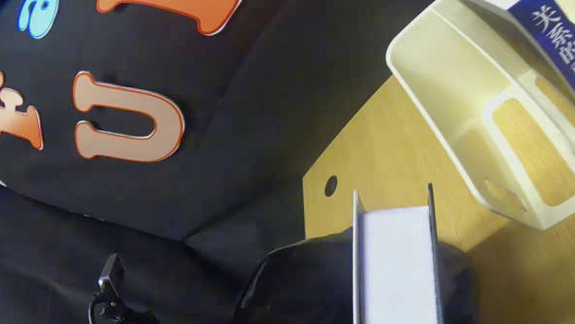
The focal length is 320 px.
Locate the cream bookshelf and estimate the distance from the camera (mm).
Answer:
[536,145], 282 mm

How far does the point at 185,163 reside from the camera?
839 mm

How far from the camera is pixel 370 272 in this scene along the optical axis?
0.11 meters

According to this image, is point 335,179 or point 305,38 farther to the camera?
point 335,179

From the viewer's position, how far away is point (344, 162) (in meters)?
0.75

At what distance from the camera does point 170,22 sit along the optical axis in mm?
511

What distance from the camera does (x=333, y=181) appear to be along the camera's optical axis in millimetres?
773

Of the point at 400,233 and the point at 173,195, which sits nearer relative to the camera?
the point at 400,233

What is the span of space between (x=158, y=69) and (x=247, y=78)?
0.20m

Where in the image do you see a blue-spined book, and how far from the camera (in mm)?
(570, 57), 130 mm

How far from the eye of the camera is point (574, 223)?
20.8 centimetres

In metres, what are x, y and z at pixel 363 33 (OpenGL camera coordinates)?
(0.129, 0.297, -0.576)

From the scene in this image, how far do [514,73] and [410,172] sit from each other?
0.26 meters

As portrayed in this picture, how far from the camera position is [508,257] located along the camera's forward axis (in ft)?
0.90

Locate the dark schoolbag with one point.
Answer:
(295, 282)

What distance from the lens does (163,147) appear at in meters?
0.78

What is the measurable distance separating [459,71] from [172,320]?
1053mm

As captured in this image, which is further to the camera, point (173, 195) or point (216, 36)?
point (173, 195)

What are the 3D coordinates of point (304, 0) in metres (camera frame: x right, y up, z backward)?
(0.003, 0.335, -0.508)

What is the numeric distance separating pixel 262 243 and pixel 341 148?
1.948 ft
